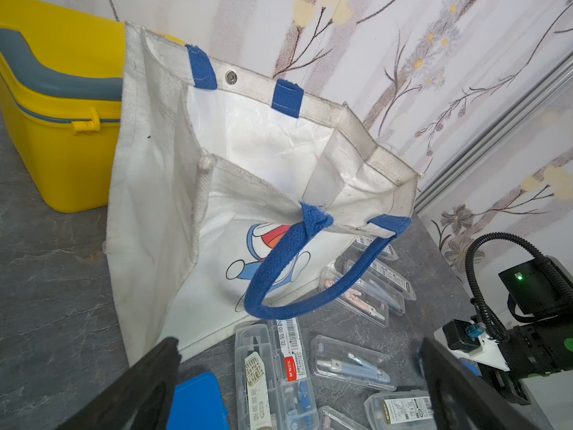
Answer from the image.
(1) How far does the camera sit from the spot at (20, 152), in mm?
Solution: Around 288 millimetres.
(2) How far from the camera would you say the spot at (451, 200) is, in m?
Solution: Around 0.758 metres.
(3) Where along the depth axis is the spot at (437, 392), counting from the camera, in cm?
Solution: Around 7.9 centimetres.
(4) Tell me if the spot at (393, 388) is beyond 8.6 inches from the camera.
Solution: Yes.
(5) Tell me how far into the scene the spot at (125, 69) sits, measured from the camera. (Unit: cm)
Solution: Around 17.2 centimetres.
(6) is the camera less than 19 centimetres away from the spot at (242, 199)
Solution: Yes.
